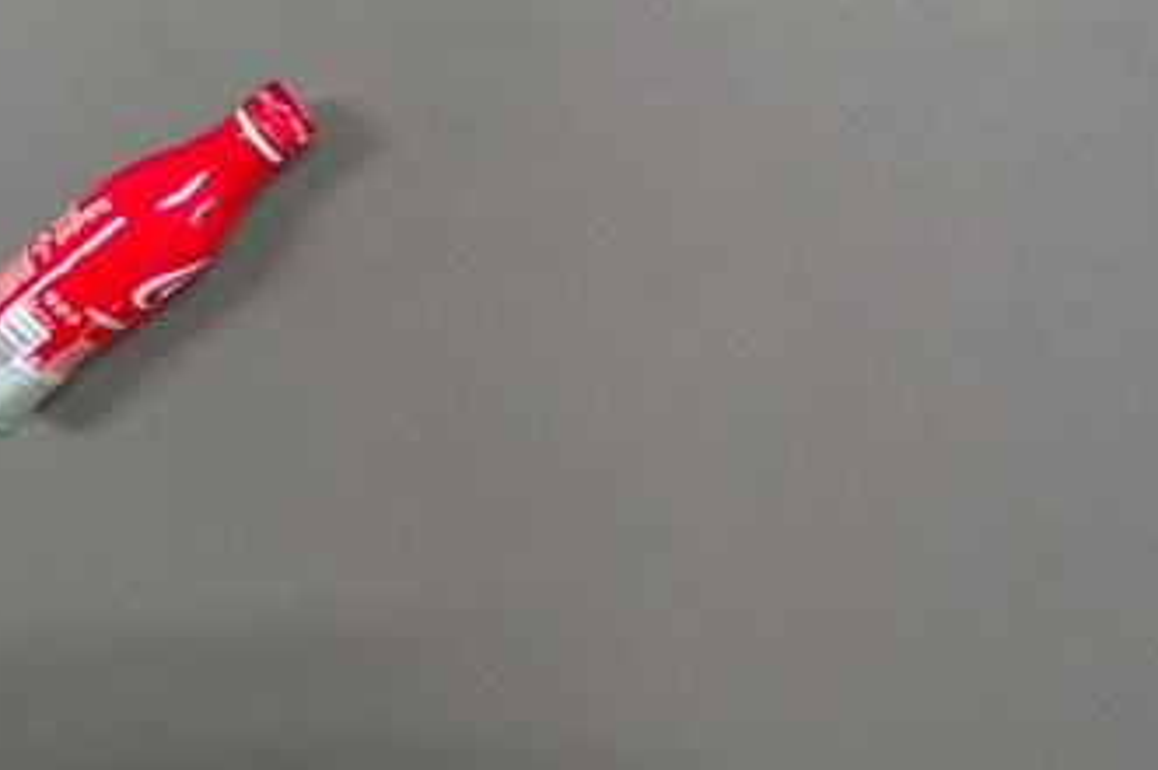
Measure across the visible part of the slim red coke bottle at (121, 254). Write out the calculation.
Real size ~ 5.1 cm
Edge pixels: (77, 201), (162, 303)
Size in the image = sqrt((162 - 77)**2 + (303 - 201)**2) = 133 px
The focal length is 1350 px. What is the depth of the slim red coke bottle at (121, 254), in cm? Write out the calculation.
Distance = focal length * real size / size in the image = 1350 * 5.1 / 133 = 51.8 cm
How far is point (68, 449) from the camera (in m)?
0.596
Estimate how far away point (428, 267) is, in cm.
59.0
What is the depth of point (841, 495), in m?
0.609
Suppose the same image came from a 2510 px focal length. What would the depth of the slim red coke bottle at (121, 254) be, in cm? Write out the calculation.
Distance = focal length * real size / size in the image = 2510 * 5.1 / 133 = 96.2 cm
